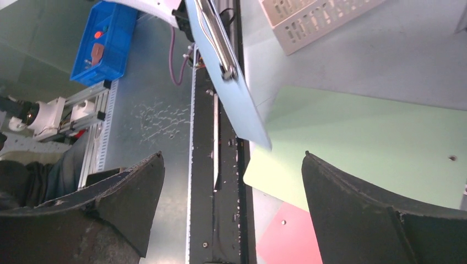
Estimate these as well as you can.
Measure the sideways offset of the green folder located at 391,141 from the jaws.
I'd say 24.3 cm to the right.
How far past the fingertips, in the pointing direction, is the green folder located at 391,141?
Around 13.6 cm to go.
